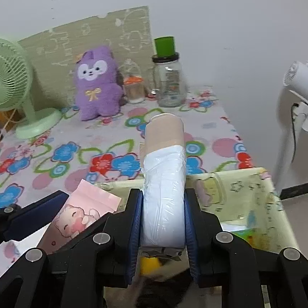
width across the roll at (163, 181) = 2.3 centimetres.
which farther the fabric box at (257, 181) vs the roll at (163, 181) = The fabric box.
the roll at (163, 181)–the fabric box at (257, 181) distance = 15.1 centimetres.
